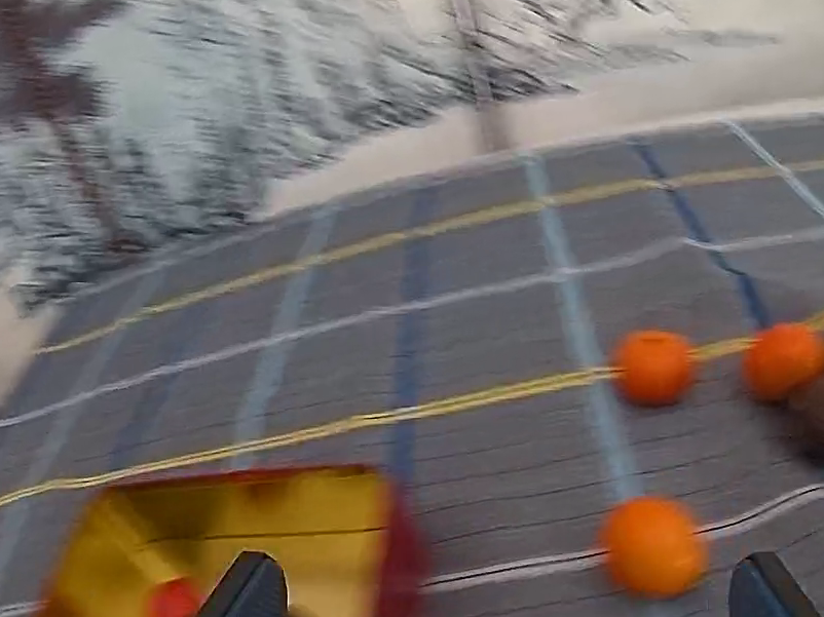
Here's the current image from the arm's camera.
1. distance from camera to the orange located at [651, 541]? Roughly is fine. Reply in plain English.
From the look of it, the orange located at [651, 541] is 22cm from the camera.
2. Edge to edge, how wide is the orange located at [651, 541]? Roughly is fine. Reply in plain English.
The estimated width of the orange located at [651, 541] is 4cm.
